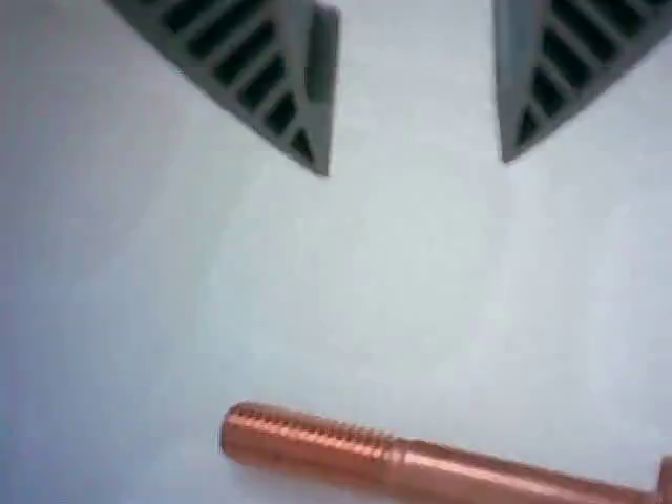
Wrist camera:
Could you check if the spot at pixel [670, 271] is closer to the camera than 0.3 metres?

Yes

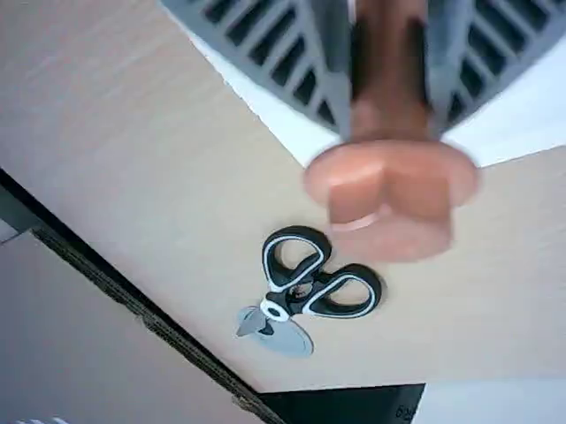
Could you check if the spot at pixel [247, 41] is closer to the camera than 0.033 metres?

No

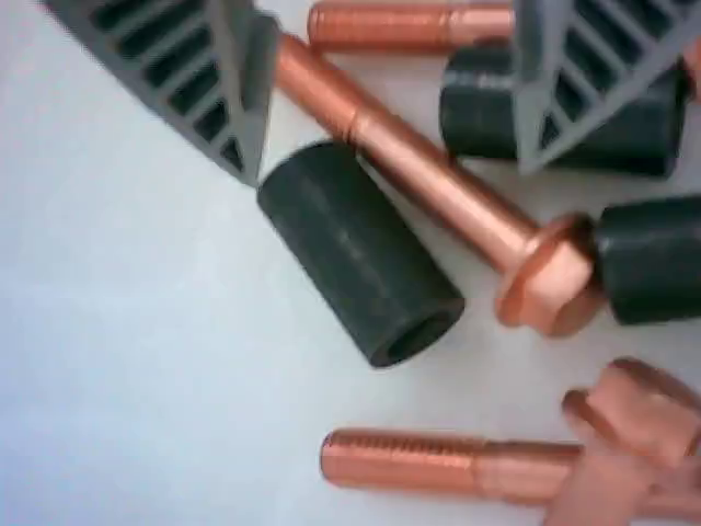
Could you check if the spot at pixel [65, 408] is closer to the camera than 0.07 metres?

No

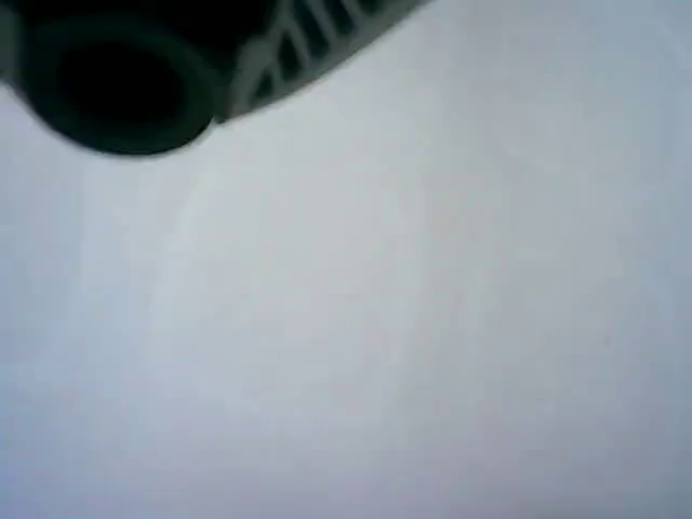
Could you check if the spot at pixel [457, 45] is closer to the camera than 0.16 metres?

No

